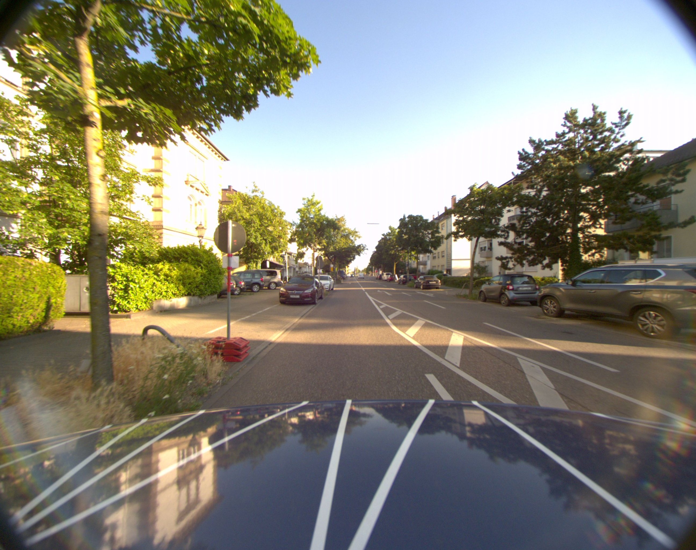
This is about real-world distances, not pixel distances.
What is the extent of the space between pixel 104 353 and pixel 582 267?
23.7 m

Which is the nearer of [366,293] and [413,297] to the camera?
[413,297]

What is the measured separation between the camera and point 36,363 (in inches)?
172

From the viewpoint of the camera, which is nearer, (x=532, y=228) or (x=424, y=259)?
(x=532, y=228)

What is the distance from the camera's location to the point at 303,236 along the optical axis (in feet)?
59.3

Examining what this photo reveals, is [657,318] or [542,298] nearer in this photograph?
[657,318]

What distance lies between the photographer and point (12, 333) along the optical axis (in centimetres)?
486

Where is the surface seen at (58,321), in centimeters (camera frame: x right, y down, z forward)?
(-682, 103, 572)

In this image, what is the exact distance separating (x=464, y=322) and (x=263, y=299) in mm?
11556

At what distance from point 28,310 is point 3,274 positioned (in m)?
0.81

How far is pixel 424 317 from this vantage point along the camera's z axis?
8.82m

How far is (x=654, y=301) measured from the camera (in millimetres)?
5780

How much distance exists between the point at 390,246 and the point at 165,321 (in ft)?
128

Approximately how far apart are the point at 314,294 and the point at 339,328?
4704 millimetres

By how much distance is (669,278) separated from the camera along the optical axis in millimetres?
5682

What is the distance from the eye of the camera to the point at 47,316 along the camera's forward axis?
5371 mm

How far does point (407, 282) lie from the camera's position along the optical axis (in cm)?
3408

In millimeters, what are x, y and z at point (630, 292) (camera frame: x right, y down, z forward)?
(7208, 379, 6279)

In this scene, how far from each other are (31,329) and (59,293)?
0.85 meters

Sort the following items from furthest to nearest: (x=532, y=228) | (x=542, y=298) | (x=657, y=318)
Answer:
1. (x=532, y=228)
2. (x=542, y=298)
3. (x=657, y=318)

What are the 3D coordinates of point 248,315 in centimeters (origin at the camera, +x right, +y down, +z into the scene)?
(-389, 145, 944)

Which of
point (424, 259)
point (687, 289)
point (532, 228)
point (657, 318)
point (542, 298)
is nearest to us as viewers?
point (687, 289)

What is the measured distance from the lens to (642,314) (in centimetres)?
603
